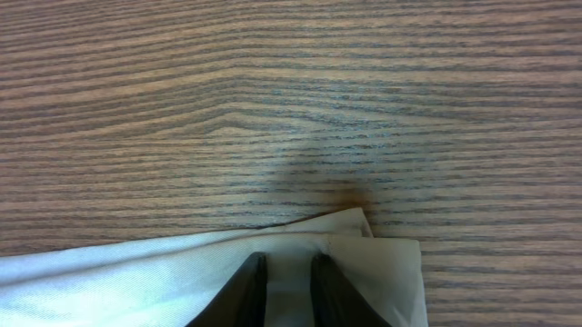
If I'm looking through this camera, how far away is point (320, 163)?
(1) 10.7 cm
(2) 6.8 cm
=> 1
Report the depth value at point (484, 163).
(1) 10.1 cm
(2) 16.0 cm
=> 1
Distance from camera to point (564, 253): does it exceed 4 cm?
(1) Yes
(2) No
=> 1
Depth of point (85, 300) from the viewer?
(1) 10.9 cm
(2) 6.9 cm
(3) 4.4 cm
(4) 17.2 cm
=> 1
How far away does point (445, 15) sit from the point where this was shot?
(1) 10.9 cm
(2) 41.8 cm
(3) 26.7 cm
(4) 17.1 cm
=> 1
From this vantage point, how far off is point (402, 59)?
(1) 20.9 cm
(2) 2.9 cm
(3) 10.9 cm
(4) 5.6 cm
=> 3
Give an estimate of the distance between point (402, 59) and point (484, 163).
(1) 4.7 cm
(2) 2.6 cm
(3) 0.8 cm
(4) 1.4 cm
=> 1
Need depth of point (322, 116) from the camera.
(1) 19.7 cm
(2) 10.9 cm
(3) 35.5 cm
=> 2
